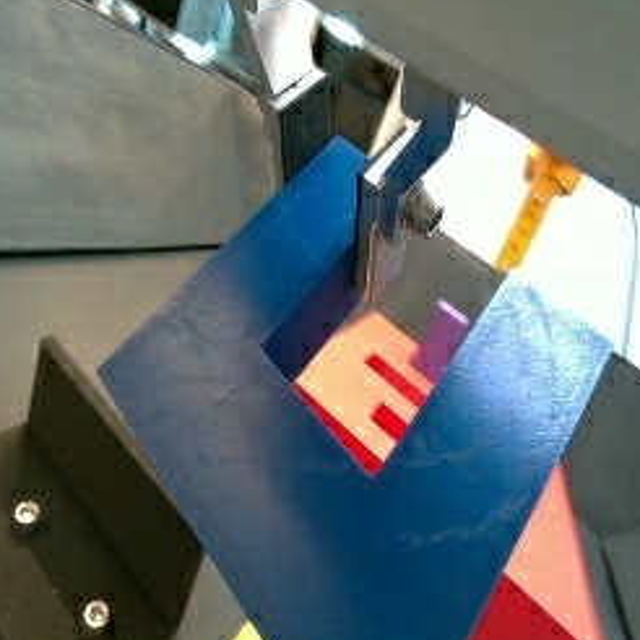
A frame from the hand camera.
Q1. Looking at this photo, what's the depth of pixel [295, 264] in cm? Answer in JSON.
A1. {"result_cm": 17.8}

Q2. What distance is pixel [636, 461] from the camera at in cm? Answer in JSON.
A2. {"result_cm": 46.3}

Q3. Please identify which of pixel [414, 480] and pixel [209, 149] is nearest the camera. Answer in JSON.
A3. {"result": "pixel [414, 480]"}

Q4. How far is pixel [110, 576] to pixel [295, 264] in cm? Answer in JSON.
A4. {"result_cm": 13.7}

